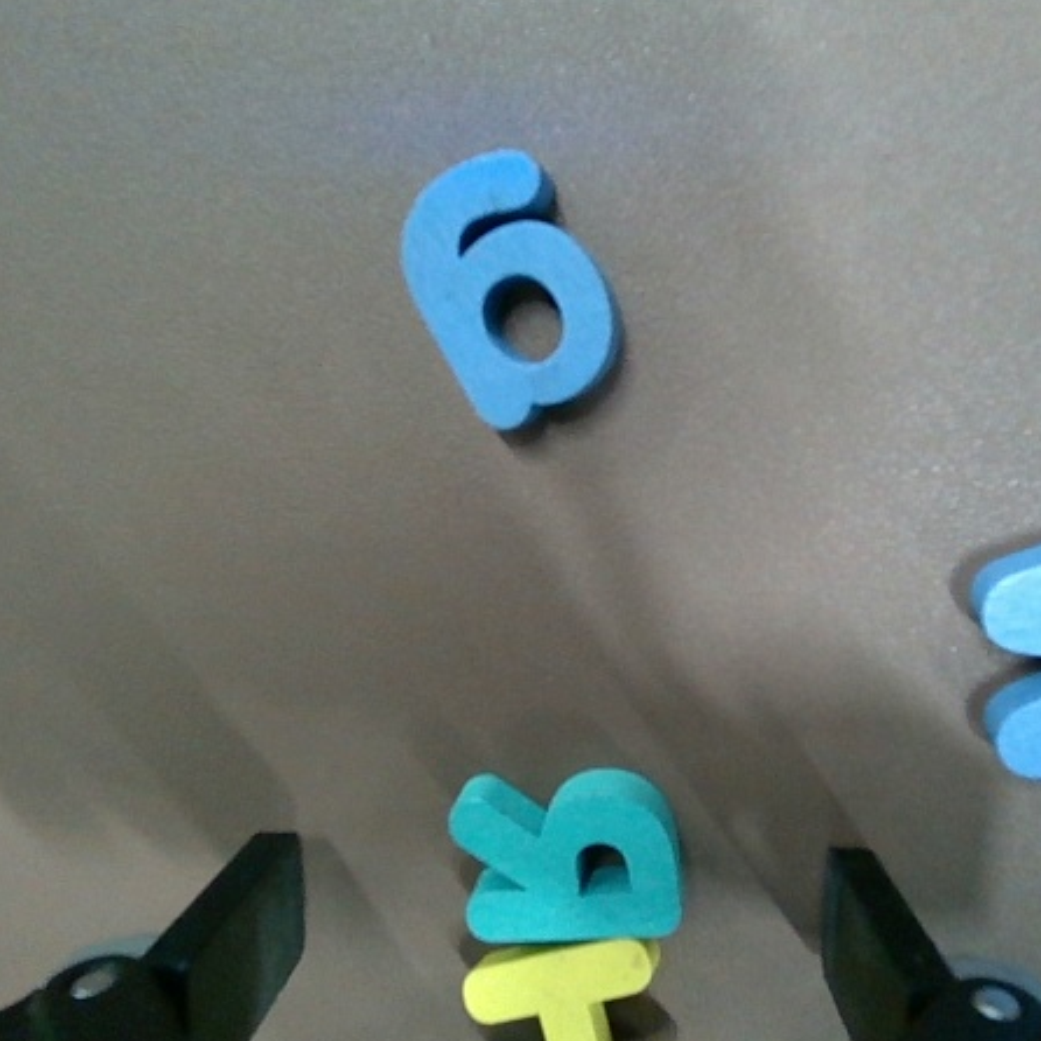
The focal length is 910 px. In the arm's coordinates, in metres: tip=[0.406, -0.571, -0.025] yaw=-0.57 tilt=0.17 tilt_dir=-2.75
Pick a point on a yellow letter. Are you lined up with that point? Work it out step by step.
Yellow letter: pixel (580, 1016)
Going straight down, the gripper lands at: (564, 886)
Gap right in the image ~ 0.006 m
Gap up in the image ~ -0.008 m
Image right, in the arm's axes = (cos(yaw), sin(yaw)) = (cos(-0.57), sin(-0.57)) = (0.842, -0.540)
Image up, in the arm's axes = (-sin(yaw), cos(yaw)) = (0.540, 0.842)
Move = gap right * image right + gap up * image up = 0.006 * (0.842, -0.540) + (-0.008) * (0.540, 0.842) = (0.001, -0.010) m
Target = tip + move = (0.406, -0.571) + (0.001, -0.010) = (0.407, -0.581) m
Distance to move = sqrt(0.001**2 + (-0.010)**2) = 0.010 m
Lined up (within 0.02 m)? 0.010 < 0.02, so yes
